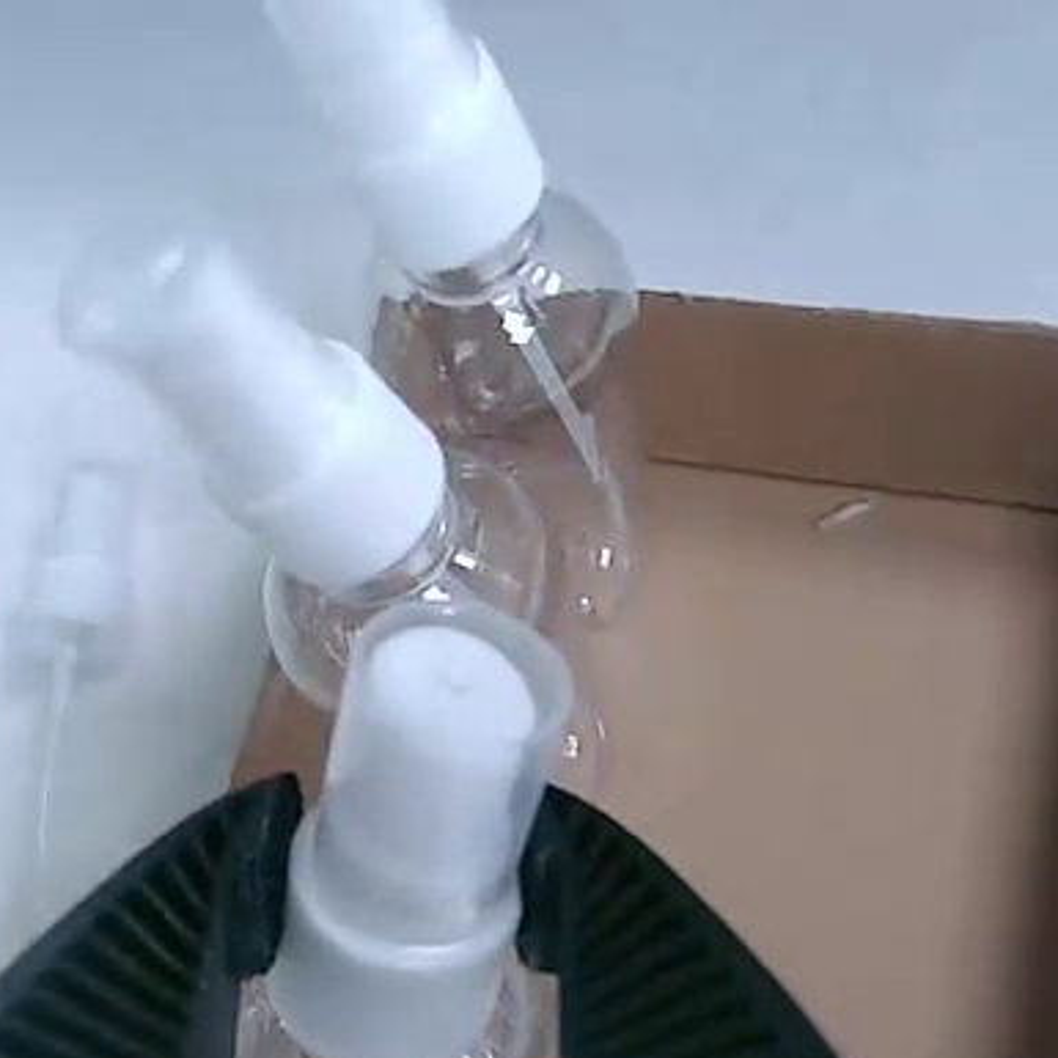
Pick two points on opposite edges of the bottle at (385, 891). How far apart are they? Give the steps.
Physical size ≈ 2.4 cm
Endpoints: (290, 860), (514, 933)
Size in the image = √((514 − 290)² + (933 − 860)²) = 236 px
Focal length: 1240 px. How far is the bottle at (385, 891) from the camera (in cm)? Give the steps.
Depth = focal length × physical size ÷ size in the image = 1240 × 2.4 ÷ 236 = 12.6 cm
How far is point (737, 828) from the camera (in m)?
0.232
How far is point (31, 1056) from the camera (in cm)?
9.2
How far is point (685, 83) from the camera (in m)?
0.299
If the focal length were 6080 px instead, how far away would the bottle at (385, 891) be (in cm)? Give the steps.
Depth = focal length × physical size ÷ size in the image = 6080 × 2.4 ÷ 236 = 61.8 cm
